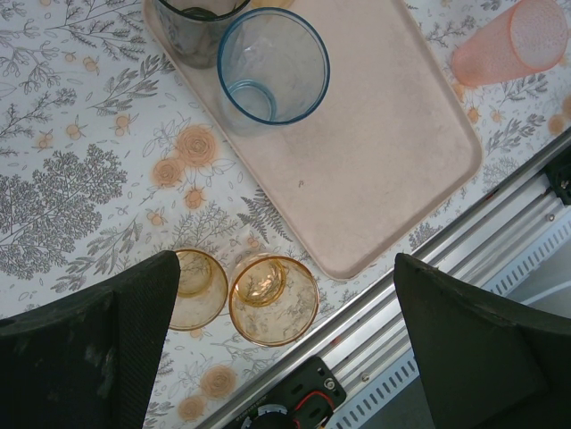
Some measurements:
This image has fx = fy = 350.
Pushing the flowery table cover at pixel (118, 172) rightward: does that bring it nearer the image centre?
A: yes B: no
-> A
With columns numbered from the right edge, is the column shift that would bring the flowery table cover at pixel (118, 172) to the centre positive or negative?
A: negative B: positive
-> A
